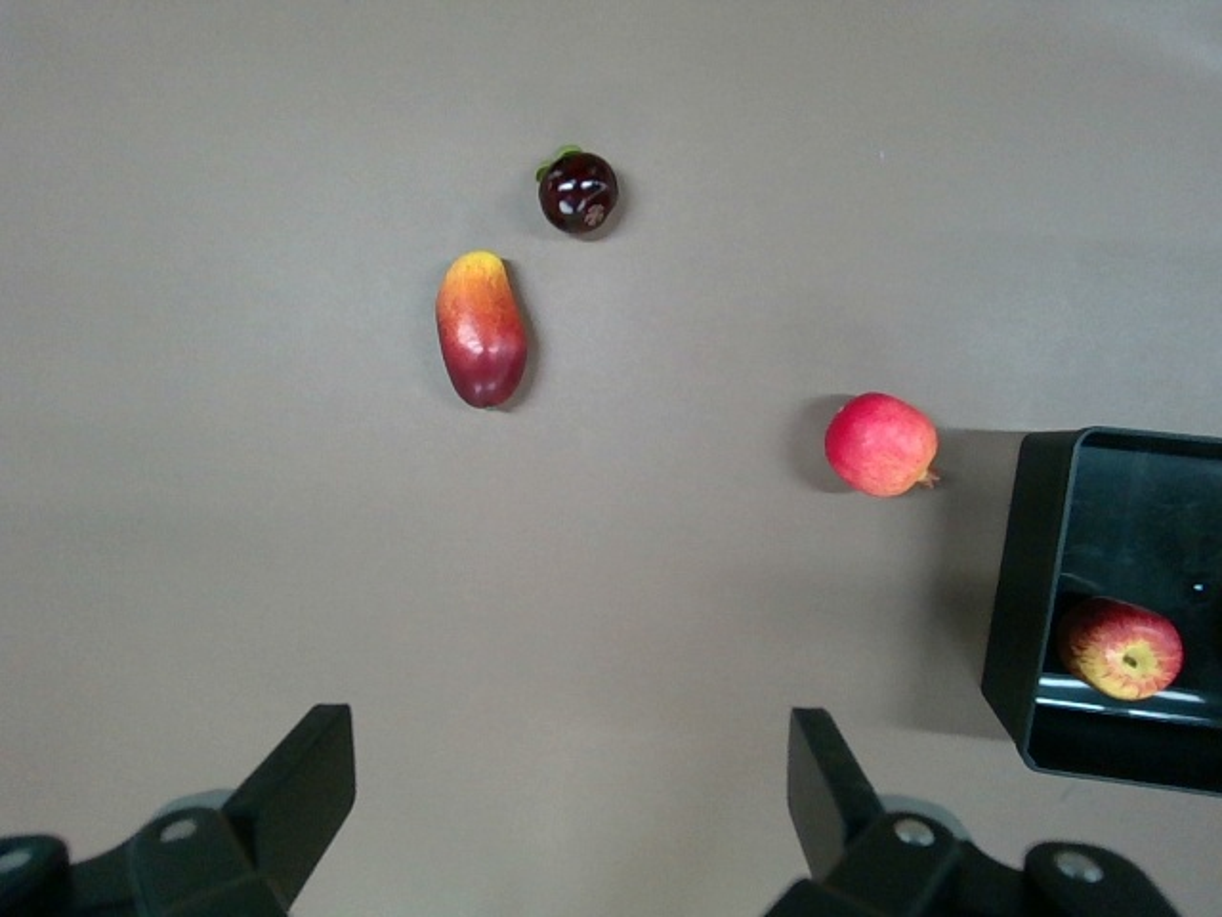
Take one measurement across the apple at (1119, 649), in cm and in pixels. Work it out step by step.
Physical size ≈ 6.7 cm
Opposite edges: (1105, 693), (1134, 606)
Size in pixels = √((1134 − 1105)² + (693 − 606)²) = 92 px
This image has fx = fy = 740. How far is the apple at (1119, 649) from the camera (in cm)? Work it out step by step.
Distance = focal length × physical size ÷ size in pixels = 740 × 6.7 ÷ 92 = 53.9 cm
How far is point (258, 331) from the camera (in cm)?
63.9
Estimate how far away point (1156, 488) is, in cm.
57.6
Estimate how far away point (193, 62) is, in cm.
61.9
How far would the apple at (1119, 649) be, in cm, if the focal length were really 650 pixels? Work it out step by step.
Distance = focal length × physical size ÷ size in pixels = 650 × 6.7 ÷ 92 = 47.3 cm
